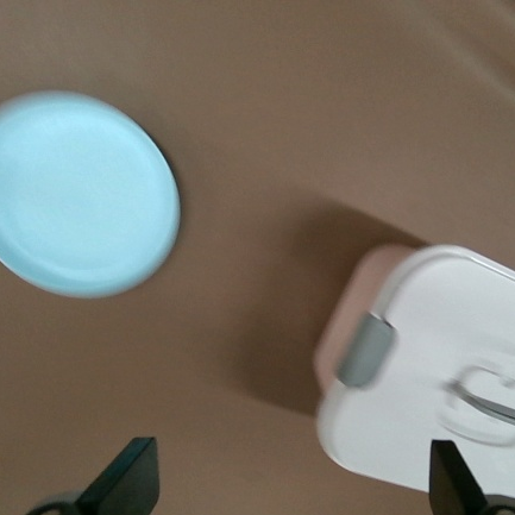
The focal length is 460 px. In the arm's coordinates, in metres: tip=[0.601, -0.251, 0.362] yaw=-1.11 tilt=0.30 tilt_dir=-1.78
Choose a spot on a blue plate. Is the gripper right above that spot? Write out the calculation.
Blue plate: at (69, 195)
Going straight down, the gripper lands at: (232, 260)
Error right in the image ≈ -0.152 m
Error up in the image ≈ 0.078 m
Image right, in the arm's axes = (cos(yaw), sin(yaw)) = (cos(-1.11), sin(-1.11)) = (0.445, -0.896)
Image up, in the arm's axes = (-sin(yaw), cos(yaw)) = (0.896, 0.445)
Move = error right × image right + error up × image up = -0.152 × (0.445, -0.896) + 0.078 × (0.896, 0.445) = (0.002, 0.171) m
New position = tip + move = (0.601, -0.251) + (0.002, 0.171) = (0.603, -0.080) m
Distance to move = √(0.002² + 0.171²) = 0.171 m
Lined up (within 0.02 m)? 0.171 ≥ 0.02, so no
